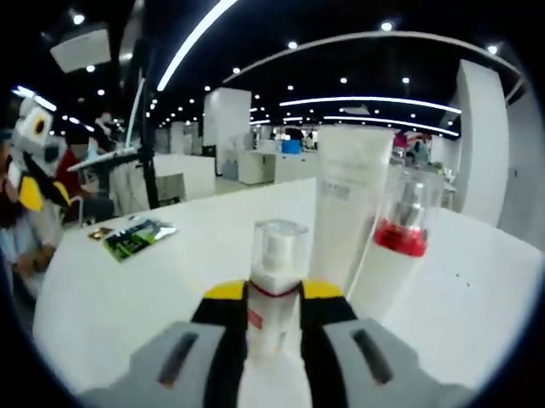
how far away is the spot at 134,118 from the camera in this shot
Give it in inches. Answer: Around 15.4 in.
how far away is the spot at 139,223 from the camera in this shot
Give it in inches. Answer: Around 13.4 in.
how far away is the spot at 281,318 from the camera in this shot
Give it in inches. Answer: Around 3.8 in.
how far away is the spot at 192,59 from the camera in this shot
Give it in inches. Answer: Around 93.4 in.
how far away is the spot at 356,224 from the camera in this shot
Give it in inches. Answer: Around 4.2 in.
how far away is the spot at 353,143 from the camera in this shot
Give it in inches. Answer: Around 4.0 in.
